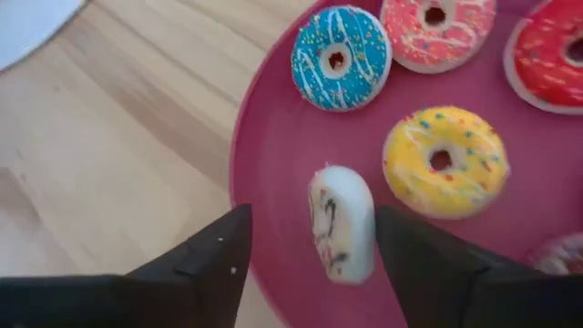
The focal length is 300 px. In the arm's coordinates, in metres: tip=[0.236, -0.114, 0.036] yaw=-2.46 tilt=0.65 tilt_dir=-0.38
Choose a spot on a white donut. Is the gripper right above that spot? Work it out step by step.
White donut: pixel (342, 221)
Where the gripper would land: (325, 218)
Gap right in the image ~ 0.007 m
Gap up in the image ~ -0.001 m
Image right, in the arm's axes = (cos(yaw), sin(yaw)) = (cos(-2.46), sin(-2.46)) = (-0.777, -0.630)
Image up, in the arm's axes = (-sin(yaw), cos(yaw)) = (0.630, -0.777)
Move = gap right * image right + gap up * image up = 0.007 * (-0.777, -0.630) + (-0.001) * (0.630, -0.777) = (-0.006, -0.004) m
Goal = tip + move = (0.236, -0.114) + (-0.006, -0.004) = (0.230, -0.118) m
Length of the move = sqrt((-0.006)**2 + (-0.004)**2) = 0.007 m
Lined up (within 0.02 m)? 0.007 < 0.02, so yes
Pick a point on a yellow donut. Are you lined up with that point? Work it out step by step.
Yellow donut: pixel (444, 161)
Where the gripper would land: (325, 218)
Gap right in the image ~ 0.048 m
Gap up in the image ~ 0.024 m
Image right, in the arm's axes = (cos(yaw), sin(yaw)) = (cos(-2.46), sin(-2.46)) = (-0.777, -0.630)
Image up, in the arm's axes = (-sin(yaw), cos(yaw)) = (0.630, -0.777)
Move = gap right * image right + gap up * image up = 0.048 * (-0.777, -0.630) + 0.024 * (0.630, -0.777) = (-0.022, -0.049) m
Goal = tip + move = (0.236, -0.114) + (-0.022, -0.049) = (0.214, -0.163) m
Length of the move = sqrt((-0.022)**2 + (-0.049)**2) = 0.054 m
Lined up (within 0.02 m)? 0.054 >= 0.02, so no
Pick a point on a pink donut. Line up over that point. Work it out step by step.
Pink donut: pixel (437, 26)
Where the gripper would land: (325, 218)
Gap right in the image ~ 0.049 m
Gap up in the image ~ 0.083 m
Image right, in the arm's axes = (cos(yaw), sin(yaw)) = (cos(-2.46), sin(-2.46)) = (-0.777, -0.630)
Image up, in the arm's axes = (-sin(yaw), cos(yaw)) = (0.630, -0.777)
Move = gap right * image right + gap up * image up = 0.049 * (-0.777, -0.630) + 0.083 * (0.630, -0.777) = (0.014, -0.095) m
Goal = tip + move = (0.236, -0.114) + (0.014, -0.095) = (0.250, -0.209) m
Length of the move = sqrt(0.014**2 + (-0.095)**2) = 0.096 m
Lined up to begin with (within 0.02 m)? 0.096 >= 0.02, so no
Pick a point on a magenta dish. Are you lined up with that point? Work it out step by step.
Magenta dish: pixel (272, 182)
Where the gripper would land: (325, 218)
Gap right in the image ~ -0.036 m
Gap up in the image ~ 0.020 m
Image right, in the arm's axes = (cos(yaw), sin(yaw)) = (cos(-2.46), sin(-2.46)) = (-0.777, -0.630)
Image up, in the arm's axes = (-sin(yaw), cos(yaw)) = (0.630, -0.777)
Move = gap right * image right + gap up * image up = -0.036 * (-0.777, -0.630) + 0.020 * (0.630, -0.777) = (0.041, 0.007) m
Goal = tip + move = (0.236, -0.114) + (0.041, 0.007) = (0.277, -0.107) m
Length of the move = sqrt(0.041**2 + 0.007**2) = 0.042 m
Lined up (within 0.02 m)? 0.042 >= 0.02, so no
